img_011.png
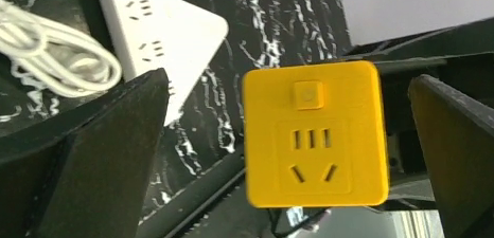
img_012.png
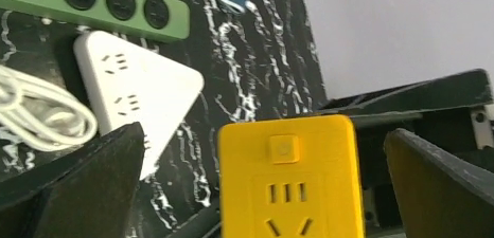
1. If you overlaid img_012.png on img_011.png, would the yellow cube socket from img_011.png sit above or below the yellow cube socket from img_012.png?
above
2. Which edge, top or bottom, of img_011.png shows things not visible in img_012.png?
bottom
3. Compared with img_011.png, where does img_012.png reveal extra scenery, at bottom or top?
top
